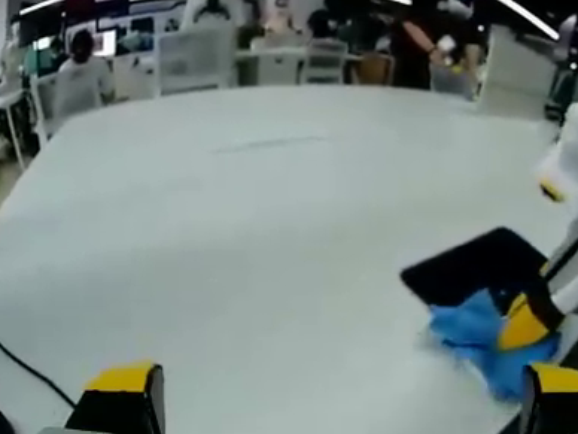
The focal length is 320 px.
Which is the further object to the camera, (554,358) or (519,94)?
(519,94)

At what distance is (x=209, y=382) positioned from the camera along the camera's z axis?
0.215m

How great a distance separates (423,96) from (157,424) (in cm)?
154.6

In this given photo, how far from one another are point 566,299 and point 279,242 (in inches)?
11.59

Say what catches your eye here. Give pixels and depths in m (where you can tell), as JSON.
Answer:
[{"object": "table", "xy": [213, 252], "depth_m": 0.344}, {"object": "black cable", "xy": [36, 375]}, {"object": "mirror", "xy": [481, 267]}, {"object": "cloth", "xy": [481, 330], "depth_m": 0.216}]

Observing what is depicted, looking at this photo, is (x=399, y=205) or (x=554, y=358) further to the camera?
(x=399, y=205)

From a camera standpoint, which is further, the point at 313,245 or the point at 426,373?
the point at 313,245

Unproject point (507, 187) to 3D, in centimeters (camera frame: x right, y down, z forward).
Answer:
(43.4, -6.5, 52.4)

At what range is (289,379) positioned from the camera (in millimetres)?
219

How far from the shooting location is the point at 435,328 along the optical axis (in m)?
0.235

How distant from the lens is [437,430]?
0.567 feet

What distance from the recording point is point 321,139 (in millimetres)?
669

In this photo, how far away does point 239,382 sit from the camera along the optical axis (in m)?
0.216

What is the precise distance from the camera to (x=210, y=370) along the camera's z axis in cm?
22.4

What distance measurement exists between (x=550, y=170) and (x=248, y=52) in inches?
130.64

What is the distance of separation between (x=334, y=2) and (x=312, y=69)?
35.90 inches

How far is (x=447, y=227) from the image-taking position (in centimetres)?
39.5

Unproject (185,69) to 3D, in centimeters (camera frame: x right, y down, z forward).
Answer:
(-72.5, -98.7, 189.7)
